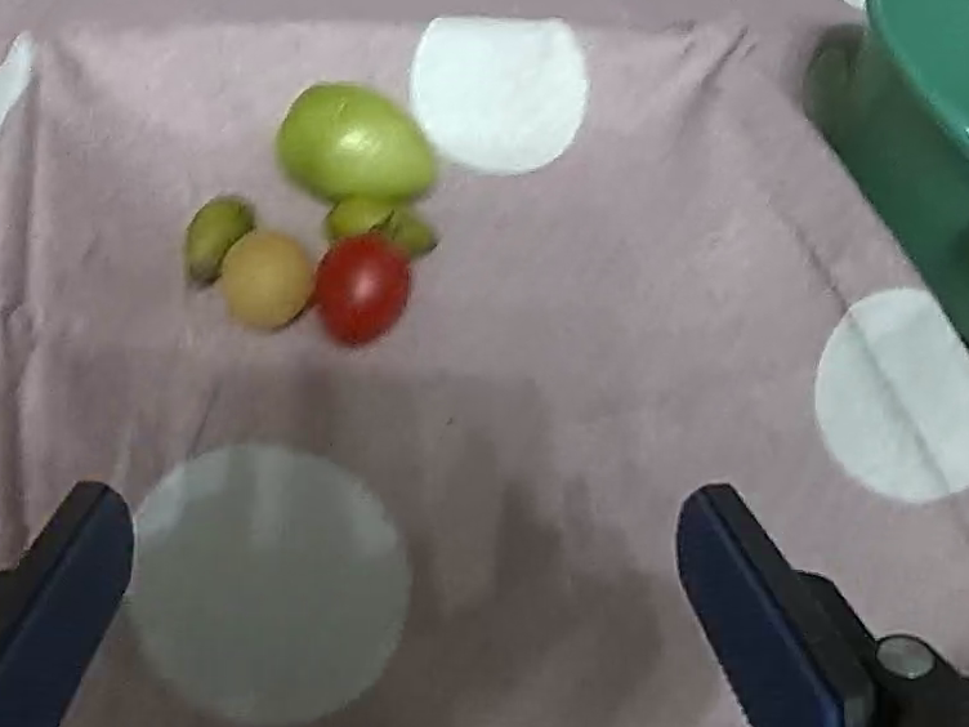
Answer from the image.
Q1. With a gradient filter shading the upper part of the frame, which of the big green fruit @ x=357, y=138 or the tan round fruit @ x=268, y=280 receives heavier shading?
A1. the big green fruit

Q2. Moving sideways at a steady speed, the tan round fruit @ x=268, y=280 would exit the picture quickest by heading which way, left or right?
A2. left

